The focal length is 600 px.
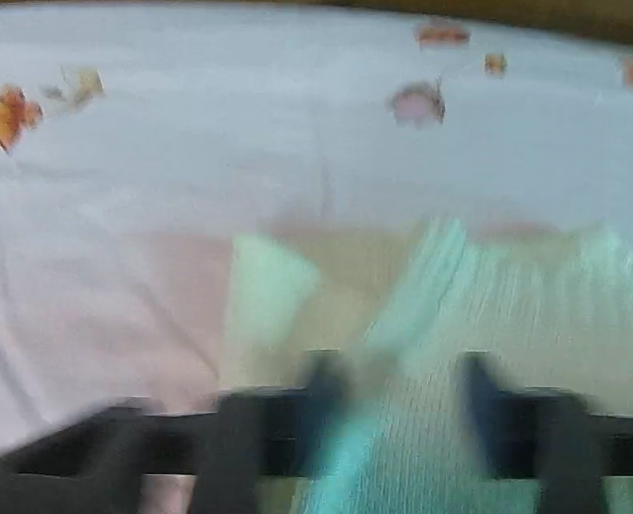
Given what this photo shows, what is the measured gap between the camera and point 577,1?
595 mm

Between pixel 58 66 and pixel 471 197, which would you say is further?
pixel 58 66

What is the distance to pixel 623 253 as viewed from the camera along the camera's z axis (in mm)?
220

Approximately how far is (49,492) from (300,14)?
1.112ft

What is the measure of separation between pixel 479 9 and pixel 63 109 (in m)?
0.492

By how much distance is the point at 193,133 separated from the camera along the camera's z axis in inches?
10.70

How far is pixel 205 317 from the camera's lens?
0.677 ft

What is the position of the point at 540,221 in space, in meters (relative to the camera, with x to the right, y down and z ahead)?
(0.094, -0.015, 0.240)

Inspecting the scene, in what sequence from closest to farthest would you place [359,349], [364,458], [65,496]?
[65,496] → [364,458] → [359,349]

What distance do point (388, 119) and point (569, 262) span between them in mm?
116

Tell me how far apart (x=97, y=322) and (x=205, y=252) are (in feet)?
0.164

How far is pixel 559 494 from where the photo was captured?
0.068 m

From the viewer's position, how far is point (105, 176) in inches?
9.87

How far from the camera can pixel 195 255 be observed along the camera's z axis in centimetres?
22.4

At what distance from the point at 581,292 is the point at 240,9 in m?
0.273

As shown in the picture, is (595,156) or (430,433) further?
(595,156)

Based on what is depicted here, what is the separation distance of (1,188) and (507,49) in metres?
0.289

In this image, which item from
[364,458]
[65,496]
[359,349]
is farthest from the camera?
[359,349]

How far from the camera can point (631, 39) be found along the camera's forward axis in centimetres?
58.7

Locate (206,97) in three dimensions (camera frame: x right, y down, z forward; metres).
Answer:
(-0.057, -0.079, 0.291)

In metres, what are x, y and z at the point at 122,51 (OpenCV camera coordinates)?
(-0.115, -0.116, 0.319)

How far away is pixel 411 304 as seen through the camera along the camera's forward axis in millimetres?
200

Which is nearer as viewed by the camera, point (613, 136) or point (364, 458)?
point (364, 458)
